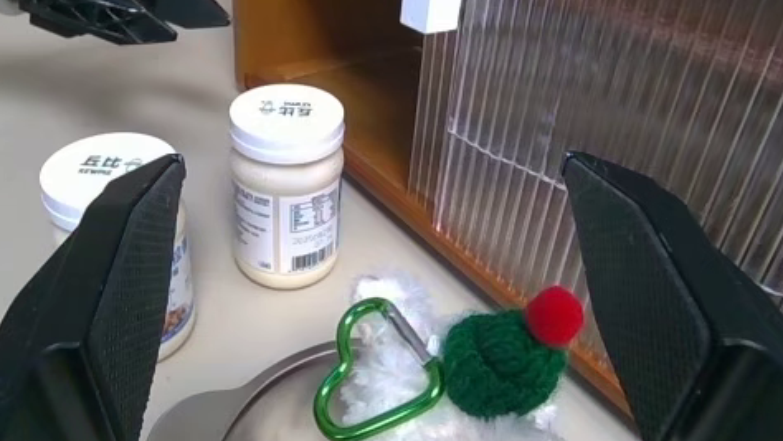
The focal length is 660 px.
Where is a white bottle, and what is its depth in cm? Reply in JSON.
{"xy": [288, 126], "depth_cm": 30.4}
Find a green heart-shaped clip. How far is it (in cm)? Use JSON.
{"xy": [417, 407], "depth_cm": 19.4}
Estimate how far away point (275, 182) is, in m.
0.307
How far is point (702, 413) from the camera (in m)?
0.072
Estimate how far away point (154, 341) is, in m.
0.092
